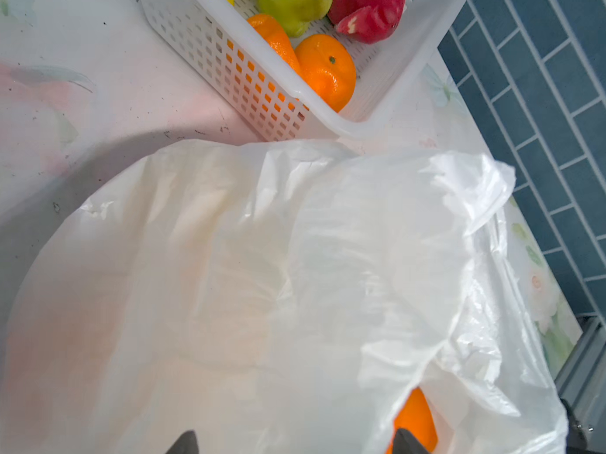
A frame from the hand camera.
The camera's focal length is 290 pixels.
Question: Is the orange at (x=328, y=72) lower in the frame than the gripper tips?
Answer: no

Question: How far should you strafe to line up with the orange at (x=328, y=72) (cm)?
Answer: right 3.3 centimetres

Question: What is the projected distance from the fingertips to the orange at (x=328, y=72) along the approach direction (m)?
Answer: 0.277 metres

